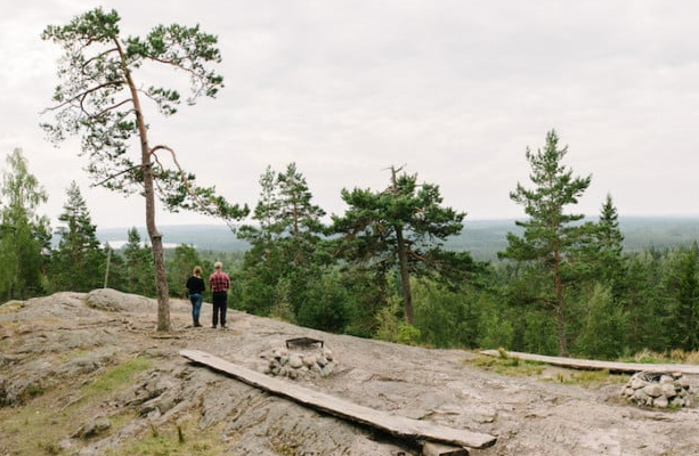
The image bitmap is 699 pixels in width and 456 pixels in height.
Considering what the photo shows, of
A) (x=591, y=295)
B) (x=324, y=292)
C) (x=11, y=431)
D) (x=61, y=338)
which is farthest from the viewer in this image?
(x=591, y=295)

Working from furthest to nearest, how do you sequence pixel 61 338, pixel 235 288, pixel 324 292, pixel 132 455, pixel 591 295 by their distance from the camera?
pixel 591 295
pixel 235 288
pixel 324 292
pixel 61 338
pixel 132 455

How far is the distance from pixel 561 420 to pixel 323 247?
15.8 m

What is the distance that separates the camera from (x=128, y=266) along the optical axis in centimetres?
4885

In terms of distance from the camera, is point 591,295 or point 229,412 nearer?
point 229,412

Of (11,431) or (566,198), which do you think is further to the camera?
(566,198)

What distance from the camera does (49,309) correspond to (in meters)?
18.4

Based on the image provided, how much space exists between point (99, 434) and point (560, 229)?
22895 mm

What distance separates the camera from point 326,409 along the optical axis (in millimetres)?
7883

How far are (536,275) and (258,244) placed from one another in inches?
771

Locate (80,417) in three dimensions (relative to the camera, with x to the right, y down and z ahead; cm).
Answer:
(-591, 418, 1009)

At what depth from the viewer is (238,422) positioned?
27.8 ft

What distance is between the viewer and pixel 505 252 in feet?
83.2

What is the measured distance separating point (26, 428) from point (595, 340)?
147ft

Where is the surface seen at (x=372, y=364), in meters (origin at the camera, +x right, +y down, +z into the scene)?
(0.59, 3.55, 11.87)

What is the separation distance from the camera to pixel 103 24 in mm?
13630

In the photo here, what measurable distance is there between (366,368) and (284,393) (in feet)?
9.99

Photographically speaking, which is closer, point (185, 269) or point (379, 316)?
point (379, 316)

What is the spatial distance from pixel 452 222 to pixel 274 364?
1322 centimetres

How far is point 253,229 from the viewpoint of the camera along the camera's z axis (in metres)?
30.7

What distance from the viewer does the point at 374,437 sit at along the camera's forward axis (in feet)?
23.7

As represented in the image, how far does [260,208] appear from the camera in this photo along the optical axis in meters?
34.4

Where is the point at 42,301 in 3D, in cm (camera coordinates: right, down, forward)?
(-1309, 315, 1966)
